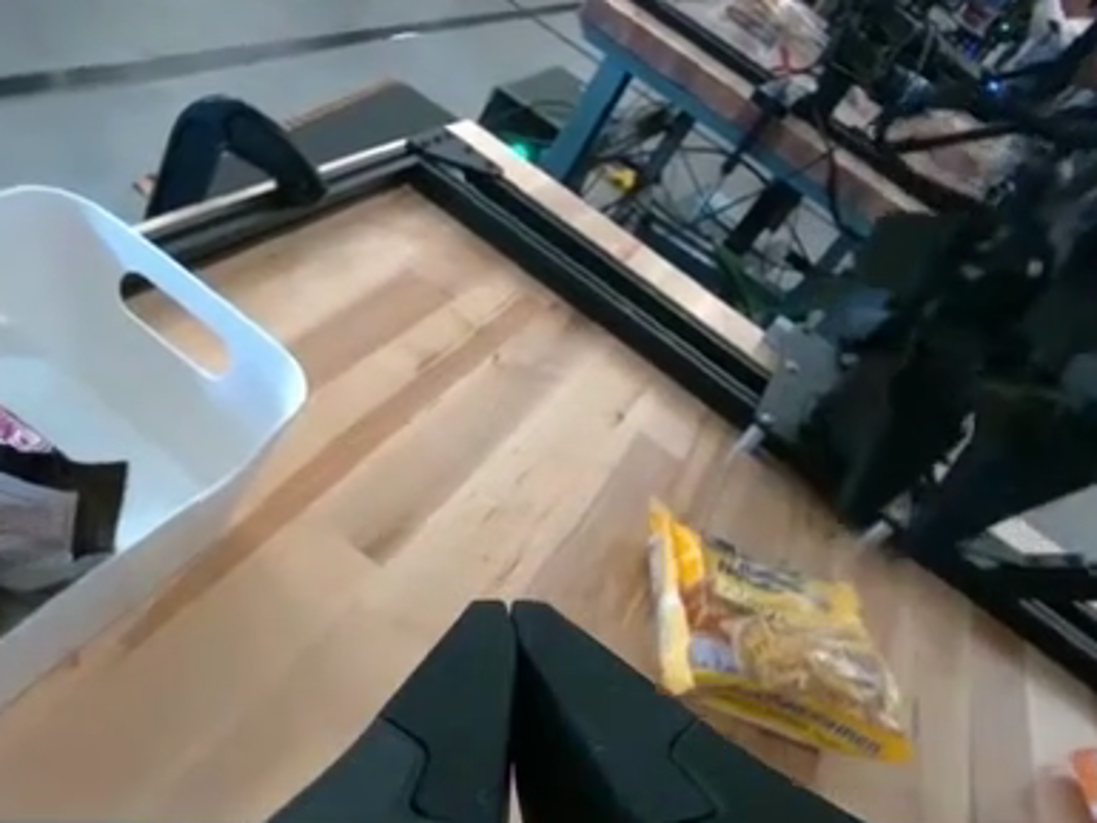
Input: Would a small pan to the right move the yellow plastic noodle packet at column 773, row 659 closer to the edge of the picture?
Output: no
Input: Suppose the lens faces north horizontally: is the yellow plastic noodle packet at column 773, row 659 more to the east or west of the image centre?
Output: east
